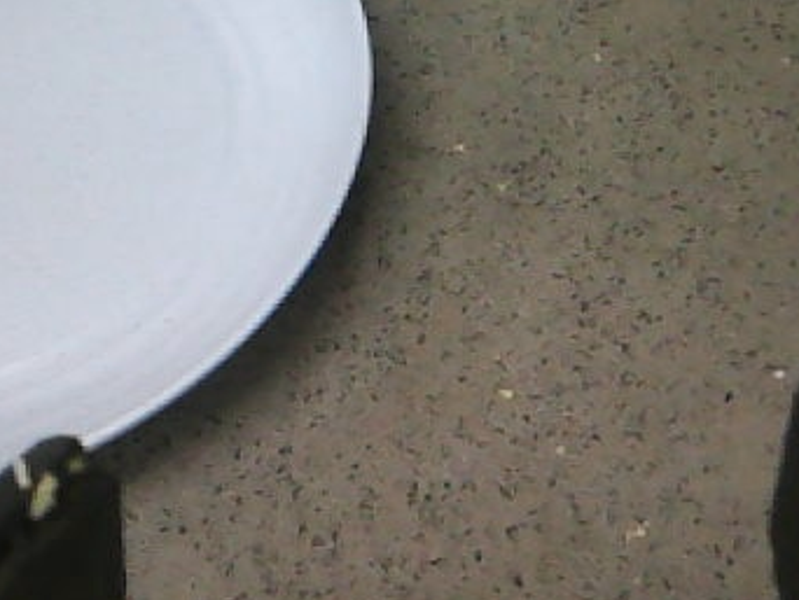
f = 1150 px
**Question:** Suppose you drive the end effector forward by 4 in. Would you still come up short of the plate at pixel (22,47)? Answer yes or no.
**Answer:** Yes

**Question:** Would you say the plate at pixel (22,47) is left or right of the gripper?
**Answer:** For the plate at pixel (22,47), it's left.

